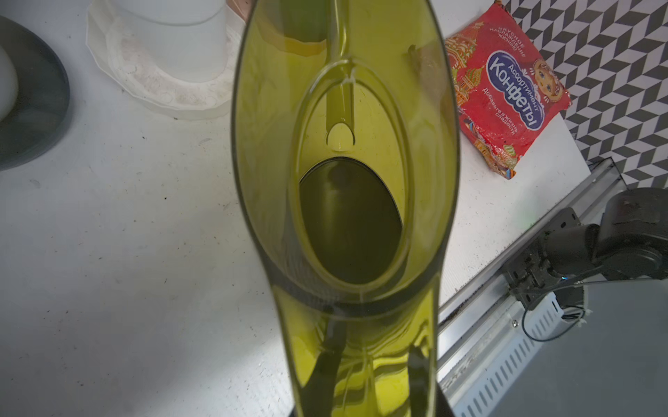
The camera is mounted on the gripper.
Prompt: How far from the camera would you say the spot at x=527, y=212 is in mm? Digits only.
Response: 378

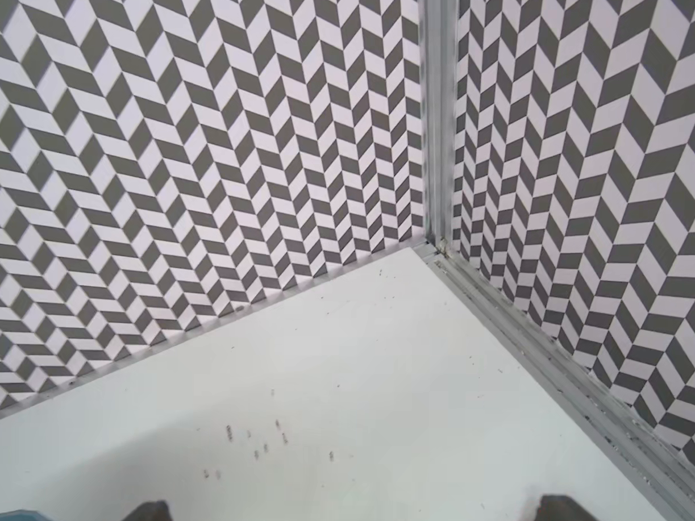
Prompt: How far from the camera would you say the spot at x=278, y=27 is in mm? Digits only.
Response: 418

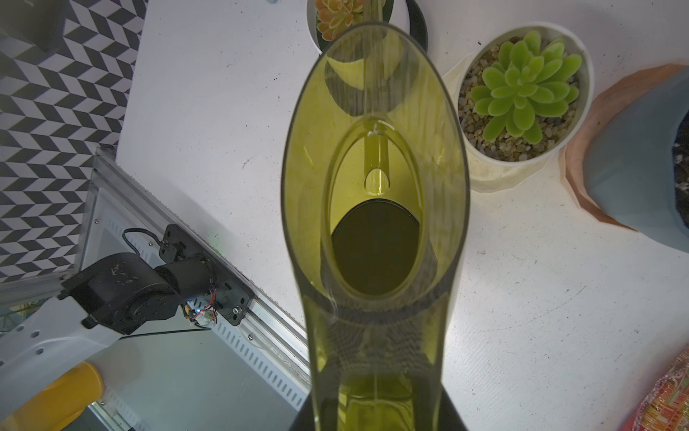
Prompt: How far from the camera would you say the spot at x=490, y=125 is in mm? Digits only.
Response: 183

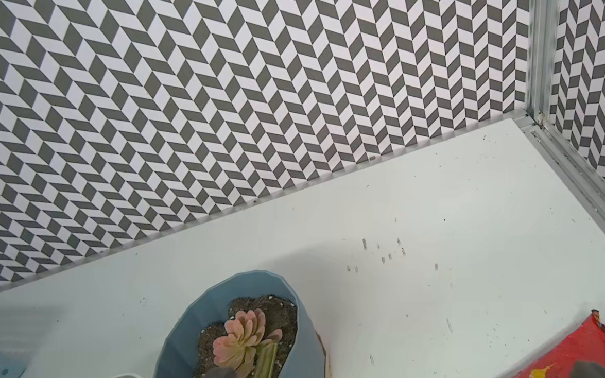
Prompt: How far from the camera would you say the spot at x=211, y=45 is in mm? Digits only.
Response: 527

